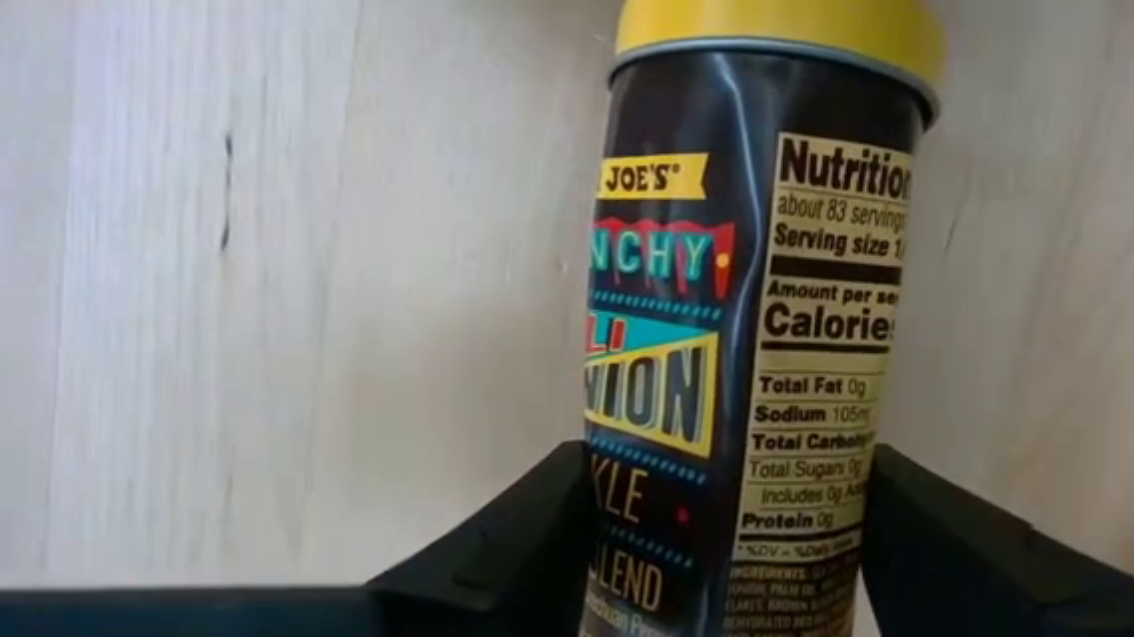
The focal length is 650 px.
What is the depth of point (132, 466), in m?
0.118
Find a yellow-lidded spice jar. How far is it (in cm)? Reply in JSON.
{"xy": [749, 338], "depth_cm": 7.9}
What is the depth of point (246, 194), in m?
0.111
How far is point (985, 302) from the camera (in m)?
0.126
